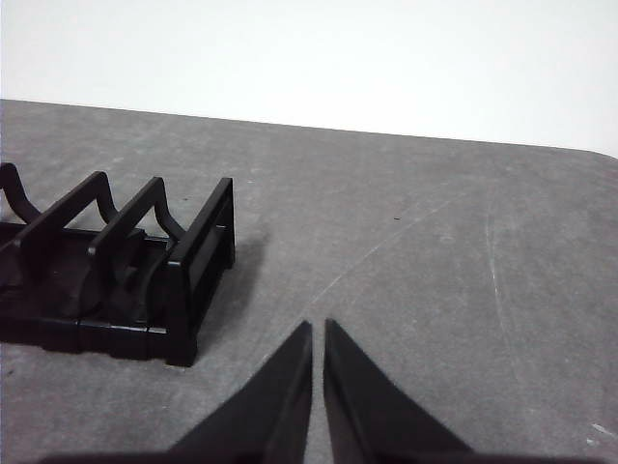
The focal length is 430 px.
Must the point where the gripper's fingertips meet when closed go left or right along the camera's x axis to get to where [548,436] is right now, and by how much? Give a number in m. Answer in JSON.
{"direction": "right", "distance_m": 0.132}

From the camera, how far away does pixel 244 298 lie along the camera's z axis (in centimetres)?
33.5

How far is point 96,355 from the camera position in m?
0.277

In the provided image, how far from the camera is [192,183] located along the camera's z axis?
0.506 meters

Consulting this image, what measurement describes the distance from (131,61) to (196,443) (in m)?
0.729

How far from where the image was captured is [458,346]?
308mm

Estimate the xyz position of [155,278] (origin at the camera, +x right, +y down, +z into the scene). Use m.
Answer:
(-0.114, 0.034, 0.310)

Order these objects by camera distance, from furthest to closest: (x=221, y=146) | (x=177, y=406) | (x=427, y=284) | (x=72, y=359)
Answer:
(x=221, y=146) → (x=427, y=284) → (x=72, y=359) → (x=177, y=406)

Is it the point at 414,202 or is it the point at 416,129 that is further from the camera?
the point at 416,129

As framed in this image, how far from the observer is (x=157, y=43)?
66.3 cm

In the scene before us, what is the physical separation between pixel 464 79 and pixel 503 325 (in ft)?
1.507

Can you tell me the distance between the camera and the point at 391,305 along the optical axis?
1.120ft

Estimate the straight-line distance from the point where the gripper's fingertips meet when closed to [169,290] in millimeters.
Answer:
148

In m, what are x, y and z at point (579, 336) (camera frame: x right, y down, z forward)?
(0.197, 0.079, 0.327)

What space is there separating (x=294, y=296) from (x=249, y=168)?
259 mm

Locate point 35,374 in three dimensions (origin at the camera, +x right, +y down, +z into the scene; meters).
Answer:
(-0.168, 0.086, 0.261)

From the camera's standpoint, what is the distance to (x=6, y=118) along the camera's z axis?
2.112ft

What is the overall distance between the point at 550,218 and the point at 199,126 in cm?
50.8

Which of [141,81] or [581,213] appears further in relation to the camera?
[141,81]

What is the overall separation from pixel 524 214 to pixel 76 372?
0.461m

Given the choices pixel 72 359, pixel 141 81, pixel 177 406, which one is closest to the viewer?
pixel 177 406

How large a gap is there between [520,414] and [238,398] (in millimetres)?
241

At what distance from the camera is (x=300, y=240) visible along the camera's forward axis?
1.361ft

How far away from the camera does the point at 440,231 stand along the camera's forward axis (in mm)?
451

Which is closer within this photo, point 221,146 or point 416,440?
point 416,440

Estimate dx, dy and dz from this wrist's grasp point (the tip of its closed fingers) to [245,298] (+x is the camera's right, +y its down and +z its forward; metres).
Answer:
(-0.056, 0.022, 0.212)

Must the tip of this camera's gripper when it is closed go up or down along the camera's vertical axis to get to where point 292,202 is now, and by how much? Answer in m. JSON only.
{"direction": "up", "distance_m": 0.061}
